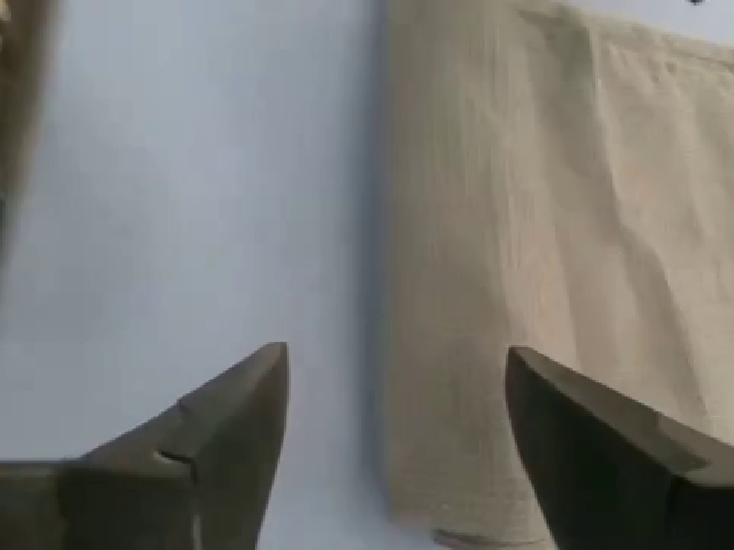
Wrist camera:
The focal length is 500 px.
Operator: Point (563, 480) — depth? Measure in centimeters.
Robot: Approx. 8.3 cm
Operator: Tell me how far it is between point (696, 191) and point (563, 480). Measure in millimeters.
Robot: Approx. 237 mm
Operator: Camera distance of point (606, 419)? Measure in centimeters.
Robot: Approx. 7.3 cm
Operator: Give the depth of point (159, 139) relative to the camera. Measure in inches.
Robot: Approx. 7.3 in
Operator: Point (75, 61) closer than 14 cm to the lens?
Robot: No
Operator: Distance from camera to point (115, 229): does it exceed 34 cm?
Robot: No
